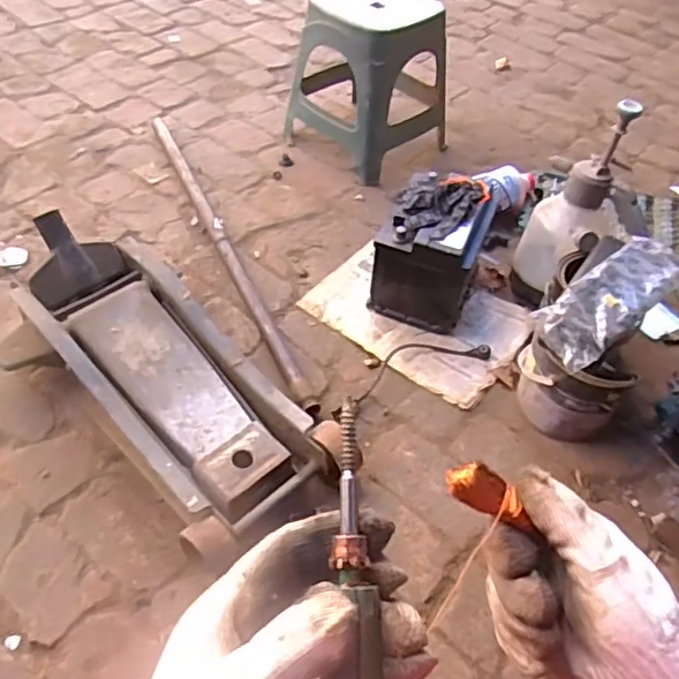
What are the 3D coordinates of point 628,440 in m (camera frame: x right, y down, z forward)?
(0.459, 0.161, 1.040)

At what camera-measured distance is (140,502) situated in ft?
3.11

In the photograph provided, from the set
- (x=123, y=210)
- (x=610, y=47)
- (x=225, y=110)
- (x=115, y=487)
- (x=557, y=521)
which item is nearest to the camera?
(x=557, y=521)

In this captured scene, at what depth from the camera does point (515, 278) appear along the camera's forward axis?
4.104 ft

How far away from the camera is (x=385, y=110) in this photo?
135.3cm

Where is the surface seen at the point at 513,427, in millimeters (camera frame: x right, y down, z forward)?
(284, 143, 1070)

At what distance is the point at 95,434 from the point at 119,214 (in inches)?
19.81

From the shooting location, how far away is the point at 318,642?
24.3cm

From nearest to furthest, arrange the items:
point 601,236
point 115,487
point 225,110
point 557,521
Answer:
point 557,521 < point 115,487 < point 601,236 < point 225,110

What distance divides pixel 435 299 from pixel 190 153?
2.244 feet

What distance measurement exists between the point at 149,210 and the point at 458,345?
67.7 centimetres

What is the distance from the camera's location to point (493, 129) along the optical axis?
1560 mm

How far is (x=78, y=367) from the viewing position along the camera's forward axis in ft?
3.02

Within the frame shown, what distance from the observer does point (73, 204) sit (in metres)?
1.33

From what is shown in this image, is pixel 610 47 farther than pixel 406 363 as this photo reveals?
Yes

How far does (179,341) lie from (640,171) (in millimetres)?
1116

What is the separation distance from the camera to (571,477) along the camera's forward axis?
0.97 meters

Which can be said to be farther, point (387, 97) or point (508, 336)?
point (387, 97)

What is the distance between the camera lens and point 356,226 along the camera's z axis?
1334 mm

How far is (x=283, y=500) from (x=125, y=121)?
1055 millimetres

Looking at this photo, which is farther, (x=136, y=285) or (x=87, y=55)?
(x=87, y=55)

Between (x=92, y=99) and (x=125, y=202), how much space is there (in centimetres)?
40.2

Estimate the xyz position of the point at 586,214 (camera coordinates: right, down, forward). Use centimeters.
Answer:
(41.4, -20.9, 109.7)
